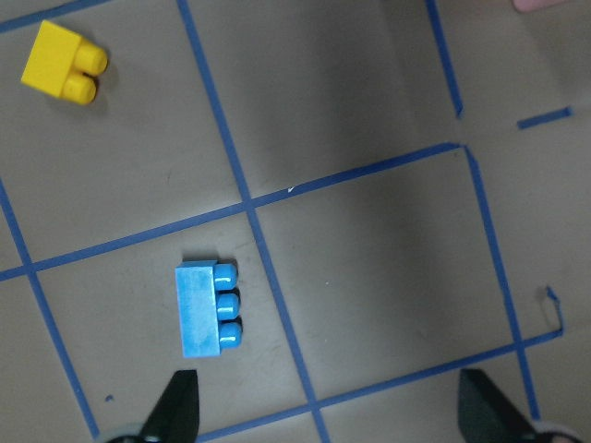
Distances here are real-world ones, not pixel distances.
Question: Kindly provide the distance between the point at column 510, row 267 and the point at column 10, row 68.
Answer: 22.1 inches

Question: Kindly provide the distance between the point at column 565, row 137 and the point at column 111, row 149.
Answer: 18.7 inches

Question: Kindly provide the distance between the point at column 143, row 64 and the point at column 451, row 112.
Answer: 12.5 inches

Question: Depth of the point at column 111, row 149 from the viewer?
Answer: 17.3 inches

Question: what is distance of the point at column 451, row 112 to the camera
Answer: 17.6 inches

Question: How far does the camera sit from the point at column 143, row 64?
Answer: 17.0 inches

Question: Find the depth of the point at column 10, row 68.
Answer: 16.8 inches

